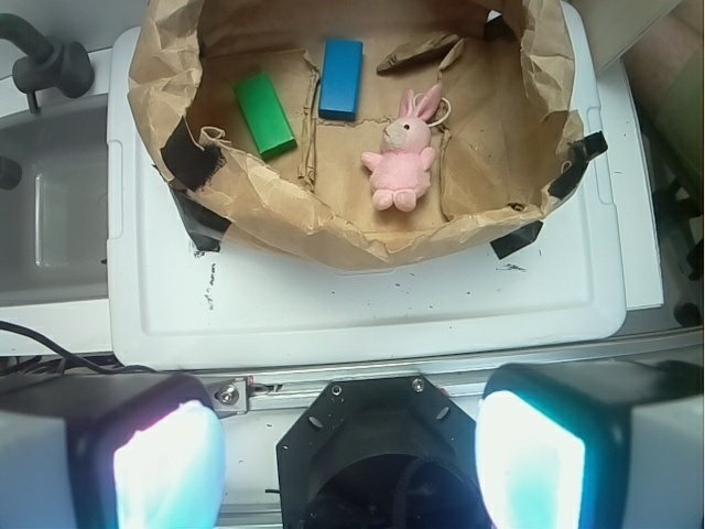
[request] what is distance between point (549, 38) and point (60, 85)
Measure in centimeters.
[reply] About 37.5 centimeters.
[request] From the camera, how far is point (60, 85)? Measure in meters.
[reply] Its depth is about 0.293 meters.
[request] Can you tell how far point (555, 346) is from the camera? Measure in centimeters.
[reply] Around 27.7 centimeters.
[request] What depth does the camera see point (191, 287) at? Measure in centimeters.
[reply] About 28.6 centimeters.
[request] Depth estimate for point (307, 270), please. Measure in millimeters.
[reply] Roughly 285 millimeters from the viewpoint.
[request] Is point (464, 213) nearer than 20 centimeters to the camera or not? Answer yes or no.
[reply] no
